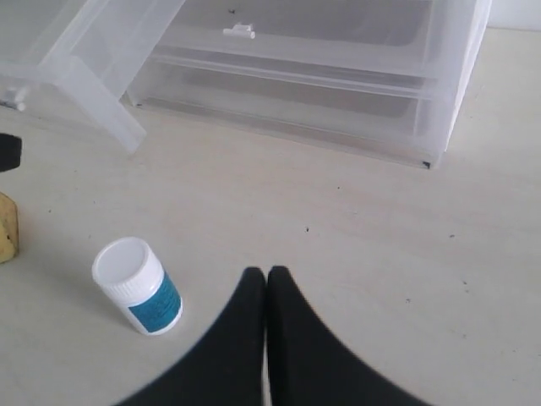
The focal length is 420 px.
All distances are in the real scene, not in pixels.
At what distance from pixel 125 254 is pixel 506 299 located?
9.69 inches

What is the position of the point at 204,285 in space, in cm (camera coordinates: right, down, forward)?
(-4.9, 7.5, 31.7)

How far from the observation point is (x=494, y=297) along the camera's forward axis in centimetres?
27.7

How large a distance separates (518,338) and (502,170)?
5.90 inches

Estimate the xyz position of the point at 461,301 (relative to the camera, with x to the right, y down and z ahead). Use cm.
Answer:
(12.7, 7.6, 27.9)

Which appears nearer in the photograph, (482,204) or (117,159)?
(482,204)

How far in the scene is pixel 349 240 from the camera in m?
0.326

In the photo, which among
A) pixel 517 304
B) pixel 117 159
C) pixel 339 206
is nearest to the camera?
pixel 517 304

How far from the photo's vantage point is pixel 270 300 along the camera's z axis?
3.79 inches

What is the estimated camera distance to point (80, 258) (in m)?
0.352

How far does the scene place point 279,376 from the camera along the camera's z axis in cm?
7.2

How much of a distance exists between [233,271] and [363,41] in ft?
0.685

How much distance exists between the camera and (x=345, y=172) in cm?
38.0

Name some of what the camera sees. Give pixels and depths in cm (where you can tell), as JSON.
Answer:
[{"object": "bottle", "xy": [139, 287], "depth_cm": 24.8}, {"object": "sponge", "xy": [7, 227]}]

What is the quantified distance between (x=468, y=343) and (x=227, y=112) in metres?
0.321

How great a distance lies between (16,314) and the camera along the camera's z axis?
0.322m

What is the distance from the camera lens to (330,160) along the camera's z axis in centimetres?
39.3

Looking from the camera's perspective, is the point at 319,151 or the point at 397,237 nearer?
the point at 397,237
